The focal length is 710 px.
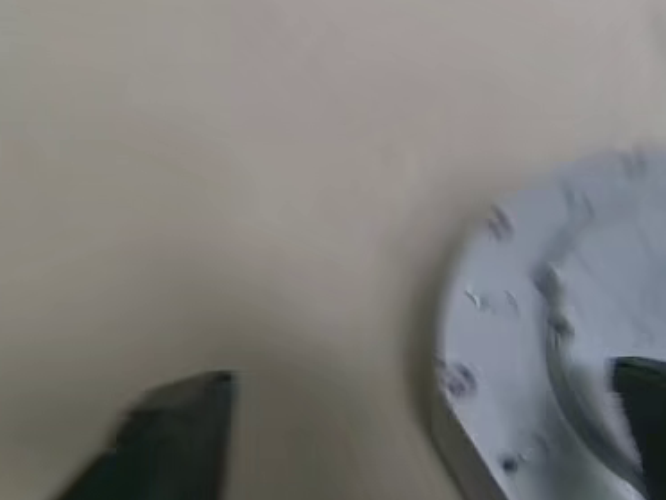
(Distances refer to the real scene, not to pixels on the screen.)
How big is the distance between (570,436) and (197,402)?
7.0 cm

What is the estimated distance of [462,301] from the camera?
130mm

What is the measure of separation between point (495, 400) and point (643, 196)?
60 mm

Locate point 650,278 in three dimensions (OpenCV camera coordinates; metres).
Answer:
(0.063, 0.006, 0.139)

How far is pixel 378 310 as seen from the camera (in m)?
0.167

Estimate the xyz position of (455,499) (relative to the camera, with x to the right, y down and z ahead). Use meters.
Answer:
(0.026, 0.052, 0.144)

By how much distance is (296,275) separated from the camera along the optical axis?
16.4 centimetres

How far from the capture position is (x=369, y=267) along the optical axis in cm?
17.3

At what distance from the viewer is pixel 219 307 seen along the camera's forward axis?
0.152 meters

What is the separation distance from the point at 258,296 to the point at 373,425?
3.8 centimetres

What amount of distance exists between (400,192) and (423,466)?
0.075m

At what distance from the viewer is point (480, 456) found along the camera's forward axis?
121 mm

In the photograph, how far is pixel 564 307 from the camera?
128mm

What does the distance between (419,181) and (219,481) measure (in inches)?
4.62

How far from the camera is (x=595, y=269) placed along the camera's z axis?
138 mm

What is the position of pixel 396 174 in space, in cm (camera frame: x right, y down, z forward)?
(1.7, -2.0, 19.4)

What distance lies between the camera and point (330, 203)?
0.180m
